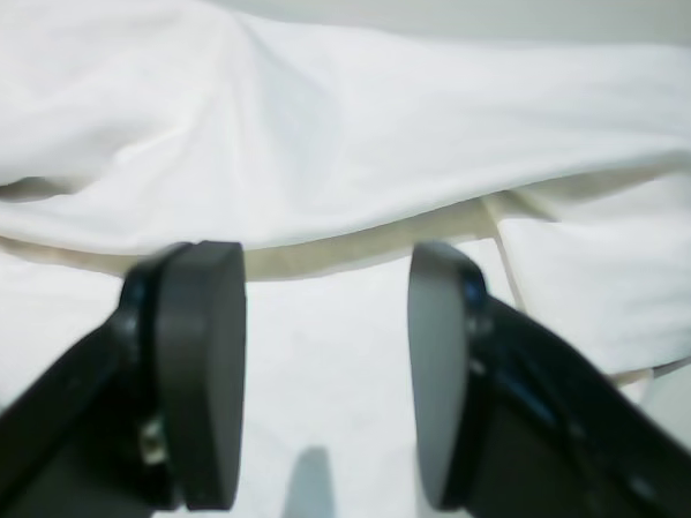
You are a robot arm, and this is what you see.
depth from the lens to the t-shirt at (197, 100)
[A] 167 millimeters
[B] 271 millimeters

[B] 271 millimeters

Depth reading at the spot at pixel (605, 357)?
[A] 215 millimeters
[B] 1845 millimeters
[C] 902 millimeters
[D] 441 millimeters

[A] 215 millimeters

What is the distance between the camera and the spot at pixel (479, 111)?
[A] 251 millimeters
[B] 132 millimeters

[A] 251 millimeters

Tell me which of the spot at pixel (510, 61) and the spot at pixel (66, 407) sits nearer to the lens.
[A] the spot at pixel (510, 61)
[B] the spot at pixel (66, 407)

[B] the spot at pixel (66, 407)

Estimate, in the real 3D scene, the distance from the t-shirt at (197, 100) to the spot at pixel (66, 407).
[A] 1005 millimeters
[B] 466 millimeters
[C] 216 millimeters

[C] 216 millimeters

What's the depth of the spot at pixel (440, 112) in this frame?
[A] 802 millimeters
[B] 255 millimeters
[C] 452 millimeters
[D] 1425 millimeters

[B] 255 millimeters

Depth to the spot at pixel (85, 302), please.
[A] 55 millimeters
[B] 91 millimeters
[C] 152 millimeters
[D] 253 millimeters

[D] 253 millimeters

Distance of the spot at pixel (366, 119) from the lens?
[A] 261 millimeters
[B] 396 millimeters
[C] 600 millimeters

[A] 261 millimeters

